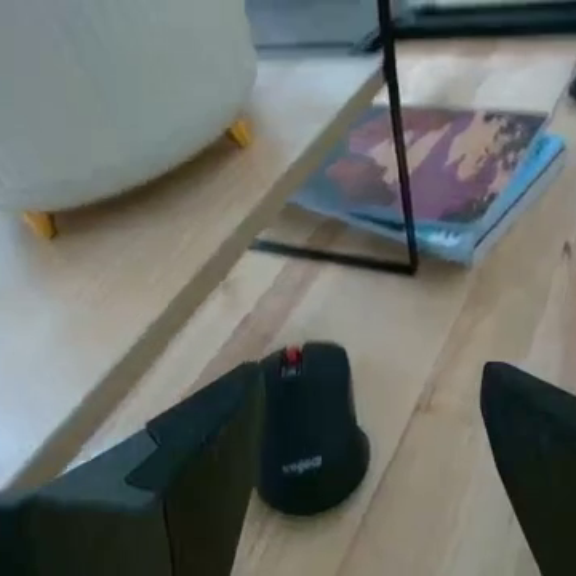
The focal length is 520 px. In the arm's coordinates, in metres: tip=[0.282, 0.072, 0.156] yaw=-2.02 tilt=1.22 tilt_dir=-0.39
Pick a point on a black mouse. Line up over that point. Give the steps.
Black mouse: pixel (309, 431)
Going straight down, the gripper lands: below the picture
Offset right in the picture ~ -0.041 m
Offset up in the picture ~ 0.078 m
Picture right, in the arm's axes = (cos(yaw), sin(yaw)) = (cos(-2.02), sin(-2.02)) = (-0.434, -0.901)
Picture up, in the arm's axes = (-sin(yaw), cos(yaw)) = (0.901, -0.434)
Move = offset right * picture right + offset up * picture up = -0.041 * (-0.434, -0.901) + 0.078 * (0.901, -0.434) = (0.088, 0.003) m
Goal = tip + move = (0.282, 0.072) + (0.088, 0.003) = (0.370, 0.075) m
Length of the move = sqrt(0.088**2 + 0.003**2) = 0.088 m
Lined up already (within 0.02 m)? 0.088 >= 0.02, so no
